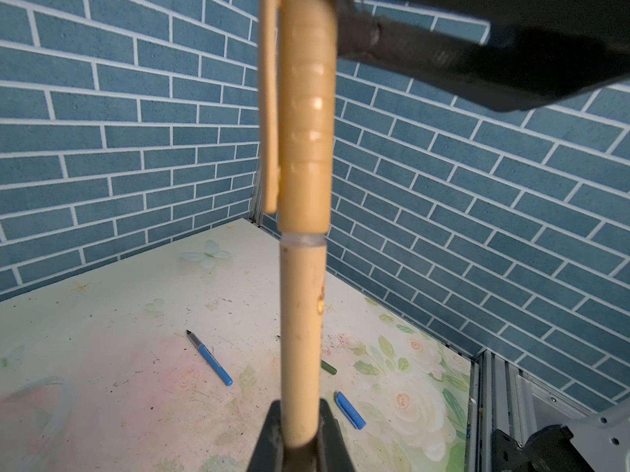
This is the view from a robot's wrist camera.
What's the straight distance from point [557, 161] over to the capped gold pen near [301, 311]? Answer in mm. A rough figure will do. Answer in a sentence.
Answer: Measured in 3D, the distance from point [557, 161] to the capped gold pen near [301, 311] is 631 millimetres.
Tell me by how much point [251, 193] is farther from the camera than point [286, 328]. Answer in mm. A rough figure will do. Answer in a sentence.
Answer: Behind point [286, 328], at a greater camera distance, sits point [251, 193], by 766 millimetres.
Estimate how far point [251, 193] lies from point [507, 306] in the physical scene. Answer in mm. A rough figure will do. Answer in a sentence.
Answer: Point [507, 306] and point [251, 193] sit about 718 millimetres from each other.
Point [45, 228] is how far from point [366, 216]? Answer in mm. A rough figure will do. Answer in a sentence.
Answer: The actual distance between point [366, 216] and point [45, 228] is close to 649 millimetres.
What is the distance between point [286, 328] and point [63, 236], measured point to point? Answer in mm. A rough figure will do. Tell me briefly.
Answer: Straight-line distance, point [286, 328] to point [63, 236]: 564 millimetres.
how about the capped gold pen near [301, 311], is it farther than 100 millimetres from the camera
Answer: No.
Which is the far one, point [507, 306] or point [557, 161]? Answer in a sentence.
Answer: Comparing how far point [507, 306] and point [557, 161] are from the camera, the farther is point [507, 306].
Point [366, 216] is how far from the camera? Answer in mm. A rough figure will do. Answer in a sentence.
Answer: The distance from the camera to point [366, 216] is 710 millimetres.
